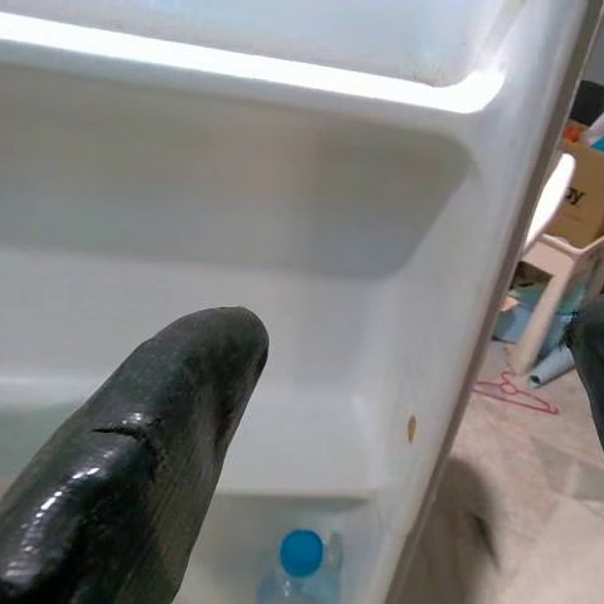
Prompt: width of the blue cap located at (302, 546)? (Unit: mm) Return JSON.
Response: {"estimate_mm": 30}

